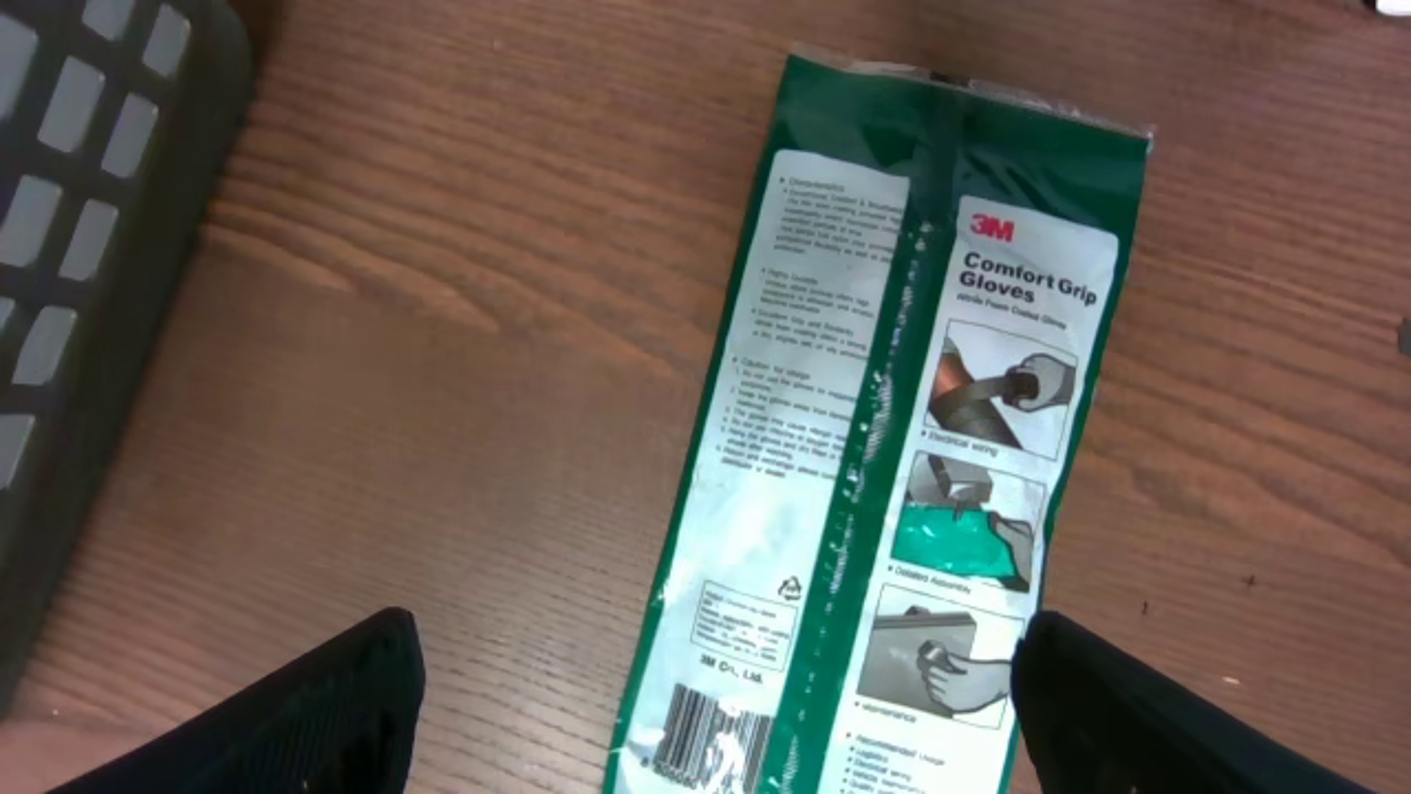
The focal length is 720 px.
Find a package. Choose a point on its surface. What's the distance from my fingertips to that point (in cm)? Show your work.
Where the fingertips would meet: at (704, 652), depth ≈ 9.5 cm
Package: at (949, 195), depth ≈ 25.7 cm
Ahead = object depth − fingertip depth = 25.7 − 9.5 = 16.2 cm
Right of the fingertips ≈ 8.6 cm
Down from the fingertips ≈ -10.7 cm
Straight-line distance = √(ahead² + right² + down²) = √(16.2² + 8.6² + (-10.7)²) = 21.2 cm
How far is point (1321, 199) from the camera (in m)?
0.263
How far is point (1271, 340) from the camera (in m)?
0.260
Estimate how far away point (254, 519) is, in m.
0.273
